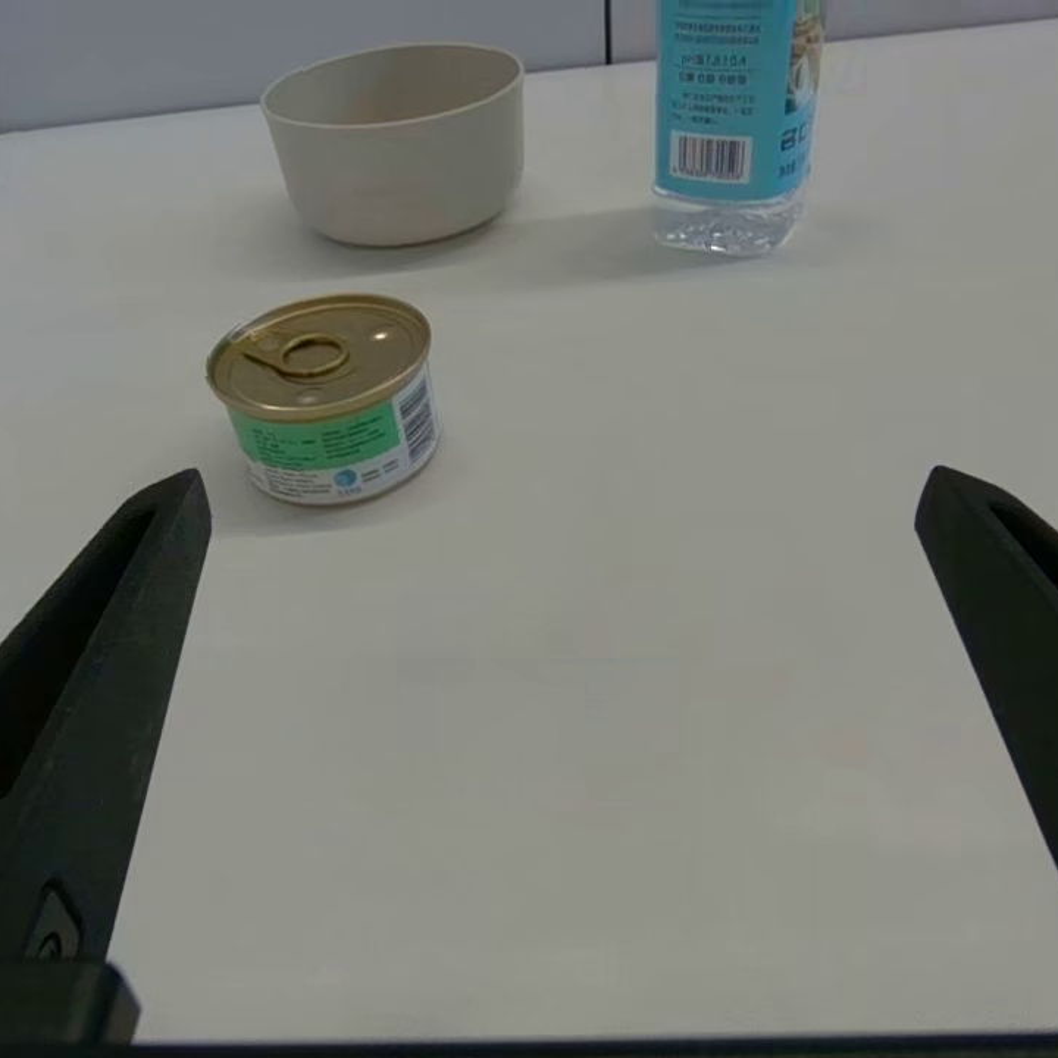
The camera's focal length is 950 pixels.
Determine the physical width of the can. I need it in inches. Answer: About 2.3 inches.
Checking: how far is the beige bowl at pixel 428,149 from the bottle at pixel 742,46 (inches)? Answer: Best guess: 4.8 inches.
